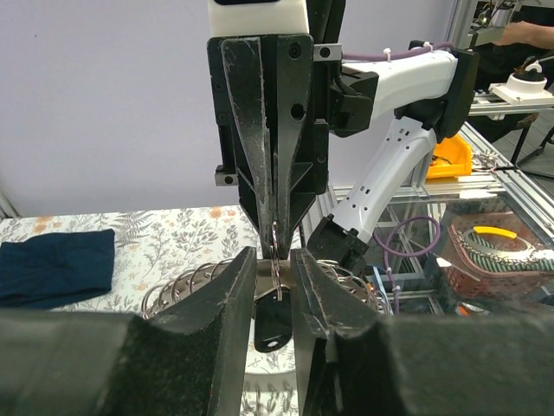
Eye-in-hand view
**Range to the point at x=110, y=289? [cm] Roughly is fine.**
62

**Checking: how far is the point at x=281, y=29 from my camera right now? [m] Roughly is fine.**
0.19

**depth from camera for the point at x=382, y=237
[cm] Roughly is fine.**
72

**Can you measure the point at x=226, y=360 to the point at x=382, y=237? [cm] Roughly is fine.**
69

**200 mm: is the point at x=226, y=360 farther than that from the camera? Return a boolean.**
False

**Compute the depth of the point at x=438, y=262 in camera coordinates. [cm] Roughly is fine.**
66

